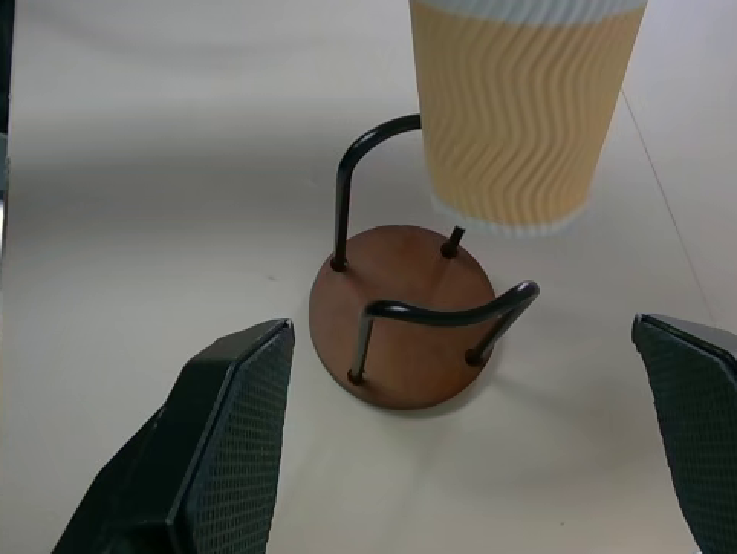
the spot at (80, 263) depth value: 32.8 cm
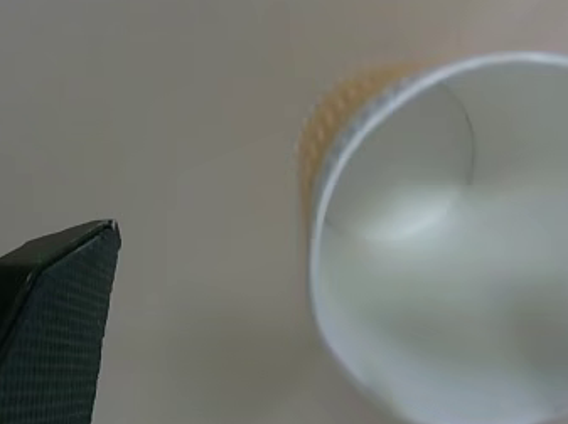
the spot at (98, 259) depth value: 9.4 cm
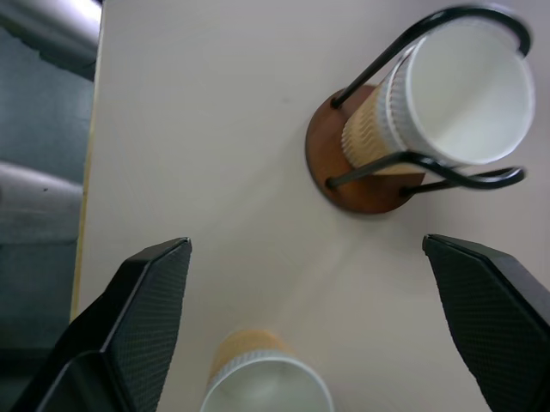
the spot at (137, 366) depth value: 6.5 cm
